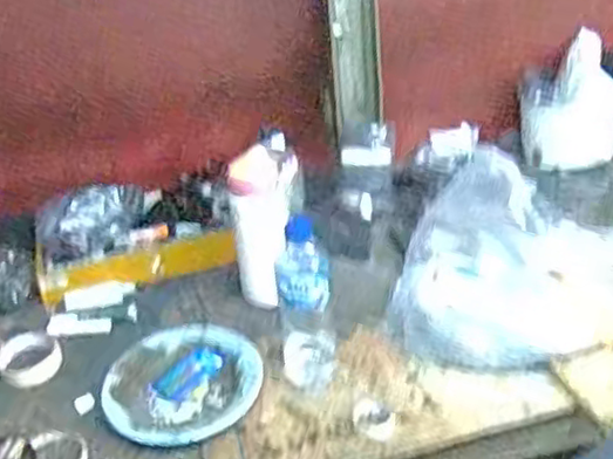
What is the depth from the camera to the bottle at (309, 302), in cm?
93.5
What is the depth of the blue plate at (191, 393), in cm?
96.8
